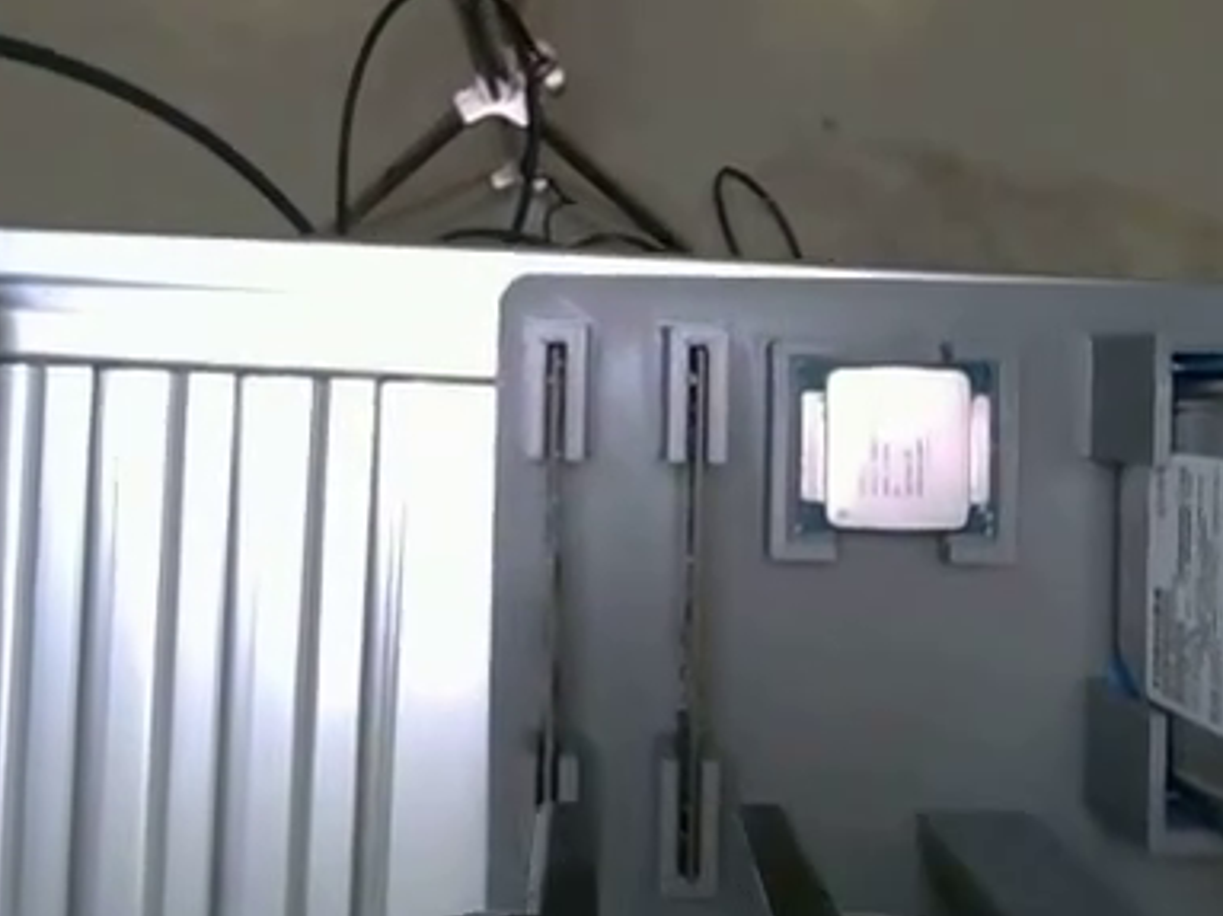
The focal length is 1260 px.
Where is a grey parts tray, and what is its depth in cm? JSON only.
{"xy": [866, 681], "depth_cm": 33.7}
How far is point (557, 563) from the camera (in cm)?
33.8
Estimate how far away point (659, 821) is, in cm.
33.4
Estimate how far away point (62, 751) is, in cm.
34.8
